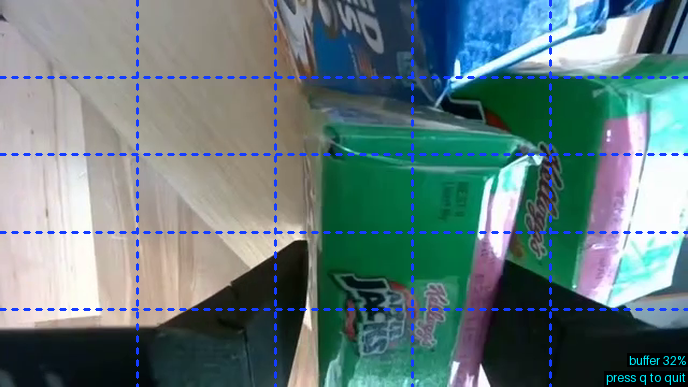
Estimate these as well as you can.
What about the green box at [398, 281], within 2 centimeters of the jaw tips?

nope

